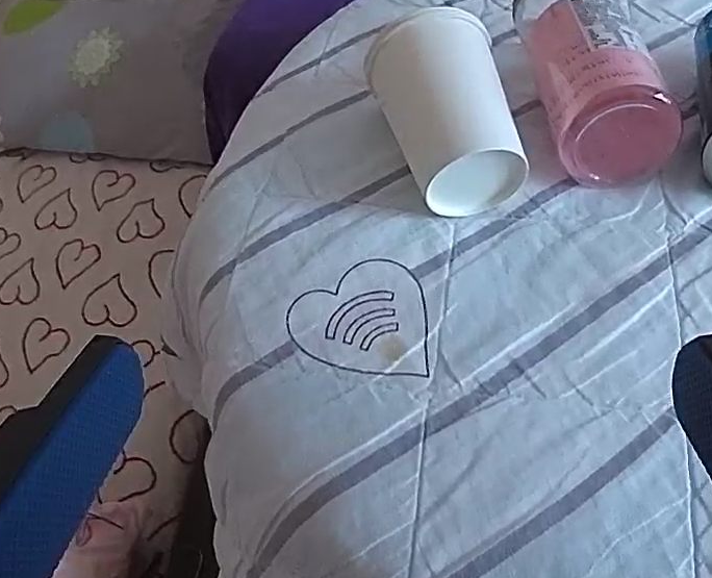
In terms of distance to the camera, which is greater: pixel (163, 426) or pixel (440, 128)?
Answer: It would be pixel (163, 426).
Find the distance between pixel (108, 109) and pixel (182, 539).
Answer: I'd say 689 millimetres.
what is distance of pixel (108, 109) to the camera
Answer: That's 990 millimetres.
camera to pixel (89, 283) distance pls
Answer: 890 millimetres from the camera.
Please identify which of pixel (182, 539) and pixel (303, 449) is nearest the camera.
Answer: Pixel (303, 449) is closer to the camera.
